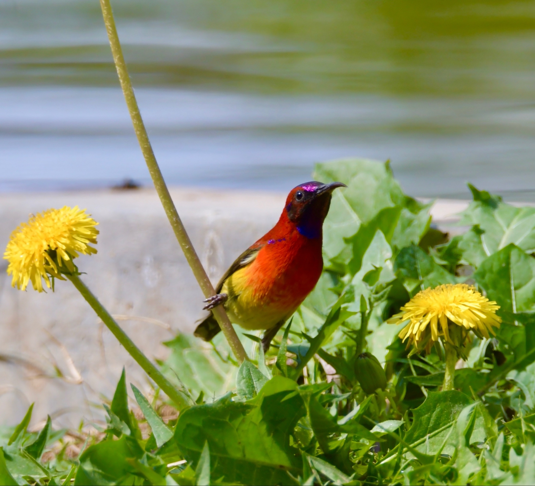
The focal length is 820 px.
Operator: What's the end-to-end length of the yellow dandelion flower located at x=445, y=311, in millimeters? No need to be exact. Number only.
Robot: 41
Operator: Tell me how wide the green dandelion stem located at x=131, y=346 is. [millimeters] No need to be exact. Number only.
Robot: 4
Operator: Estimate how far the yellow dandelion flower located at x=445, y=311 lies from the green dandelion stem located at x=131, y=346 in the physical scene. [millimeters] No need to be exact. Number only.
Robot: 119
